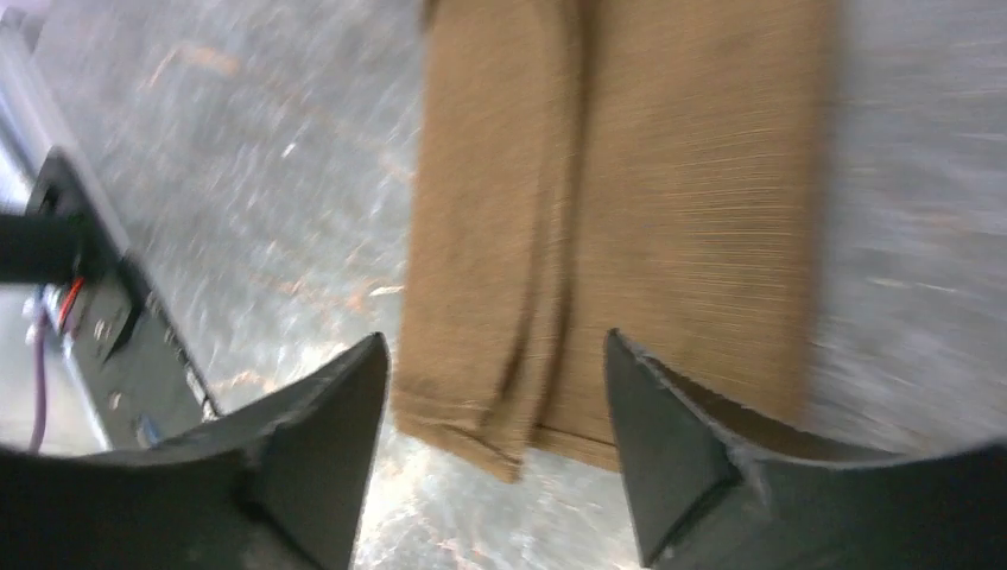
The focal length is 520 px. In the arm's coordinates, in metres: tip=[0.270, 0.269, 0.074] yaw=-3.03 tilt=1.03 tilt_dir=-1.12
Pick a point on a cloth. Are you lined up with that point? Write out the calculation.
Cloth: pixel (624, 115)
Going straight down, the gripper lands at: (570, 336)
Offset right in the image ≈ 0.022 m
Offset up in the image ≈ 0.083 m
Image right, in the arm's axes = (cos(yaw), sin(yaw)) = (cos(-3.03), sin(-3.03)) = (-0.994, -0.111)
Image up, in the arm's axes = (-sin(yaw), cos(yaw)) = (0.111, -0.994)
Move = offset right × image right + offset up × image up = 0.022 × (-0.994, -0.111) + 0.083 × (0.111, -0.994) = (-0.013, -0.085) m
New position = tip + move = (0.270, 0.269) + (-0.013, -0.085) = (0.257, 0.184) m
Distance to move = √((-0.013)² + (-0.085)²) = 0.086 m
Lined up (within 0.02 m)? 0.086 ≥ 0.02, so no
